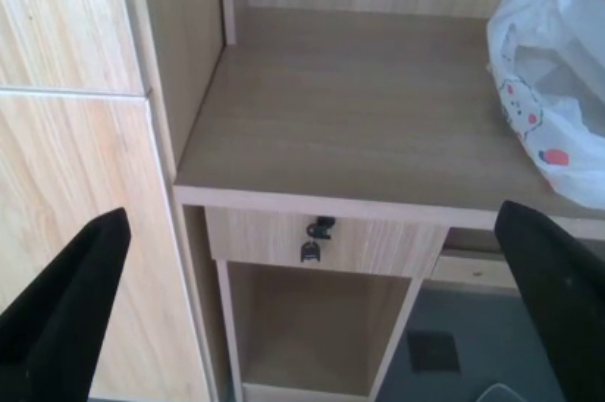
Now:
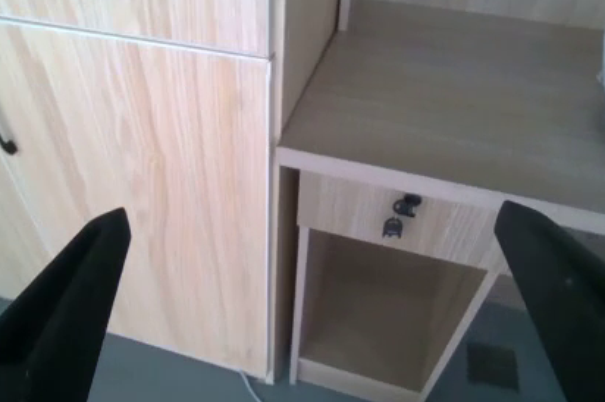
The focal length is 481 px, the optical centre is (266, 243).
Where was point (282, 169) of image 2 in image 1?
[185, 207]
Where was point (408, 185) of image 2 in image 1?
[319, 208]
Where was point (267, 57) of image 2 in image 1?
[144, 95]
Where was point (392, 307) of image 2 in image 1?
[329, 312]
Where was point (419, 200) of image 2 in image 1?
[332, 221]
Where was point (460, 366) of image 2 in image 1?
[402, 359]
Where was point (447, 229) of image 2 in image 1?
[365, 245]
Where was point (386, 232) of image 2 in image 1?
[305, 256]
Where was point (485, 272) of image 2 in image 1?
[410, 279]
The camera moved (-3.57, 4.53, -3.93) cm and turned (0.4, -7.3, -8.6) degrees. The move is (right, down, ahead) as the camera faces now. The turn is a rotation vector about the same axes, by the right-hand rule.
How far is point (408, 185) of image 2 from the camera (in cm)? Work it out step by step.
Match in image 1: (319, 208)
Lens distortion: small
Corrected for the turn = (319, 208) rotated by (-0.4, 7.3, 8.6) degrees = (387, 224)
Shift in y = 224 - 185 = 39 px
Pixels from centre = 224 - 243 = -19 px
Depth = (focal length × move down - pixels from centre × move ahead) / shift = (481 × 4.53 - (-19) × (-3.93)) / 39 = (2178.93 - 74.67) / 39 = 2104.26 / 39 = 54.0 cm
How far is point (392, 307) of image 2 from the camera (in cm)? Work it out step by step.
Match in image 1: (329, 312)
Lens distortion: small
Corrected for the turn = (329, 312) rotated by (-0.4, 7.3, 8.6) degrees = (381, 331)
Shift in y = 331 - 307 = 24 px
Pixels from centre = 331 - 243 = 88 px
Depth = (focal length × move down - pixels from centre × move ahead) / shift = (481 × 4.53 - 88 × (-3.93)) / 24 = (2178.93 - (-345.84)) / 24 = 2524.77 / 24 = 105.2 cm
